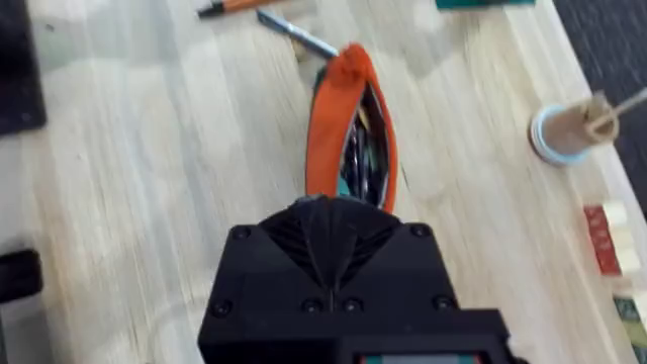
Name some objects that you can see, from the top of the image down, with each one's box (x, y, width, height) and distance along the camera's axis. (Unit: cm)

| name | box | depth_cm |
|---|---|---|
| black plastic object | [0, 0, 45, 135] | 39.3 |
| silver pen | [257, 10, 82, 50] | 46.7 |
| orange pencil case | [305, 44, 92, 168] | 41.6 |
| black plastic object | [0, 250, 43, 53] | 36.1 |

